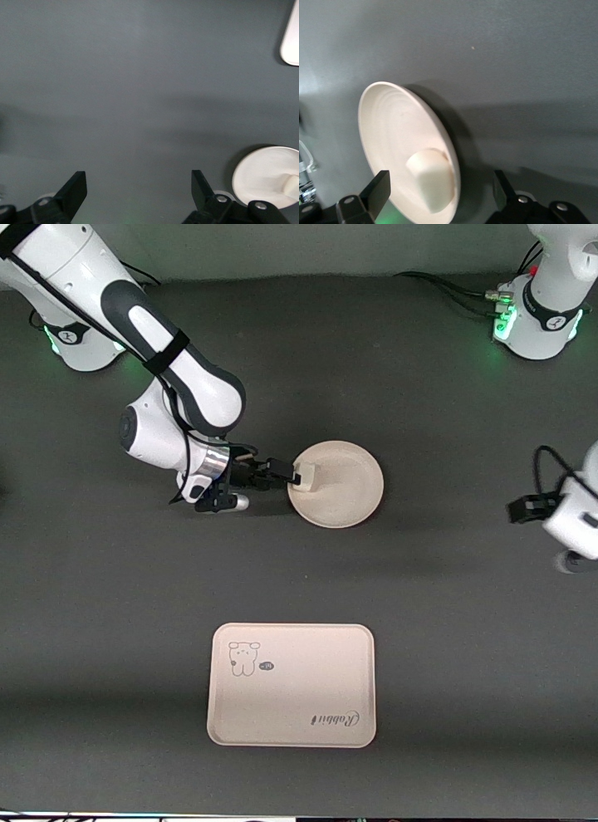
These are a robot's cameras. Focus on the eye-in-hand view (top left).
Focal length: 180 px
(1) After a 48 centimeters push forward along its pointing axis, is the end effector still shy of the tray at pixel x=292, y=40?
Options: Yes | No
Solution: No
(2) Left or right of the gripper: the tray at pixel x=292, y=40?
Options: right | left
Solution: right
